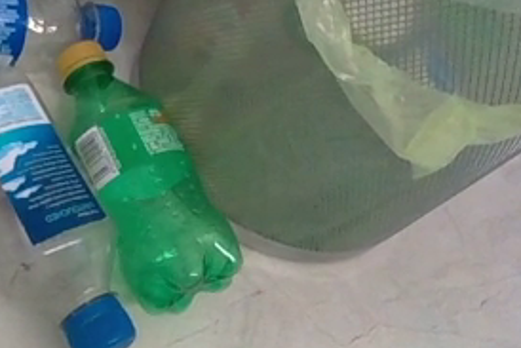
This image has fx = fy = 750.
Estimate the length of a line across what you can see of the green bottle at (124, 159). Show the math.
Actual size ≈ 15.8 cm
Endpoints: (64, 52), (200, 292)
Size in pixels = sqrt((200 - 64)^2 + (292 - 52)^2) = 276 px
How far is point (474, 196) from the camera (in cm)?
56.6
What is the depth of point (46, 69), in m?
0.455
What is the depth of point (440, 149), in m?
0.325
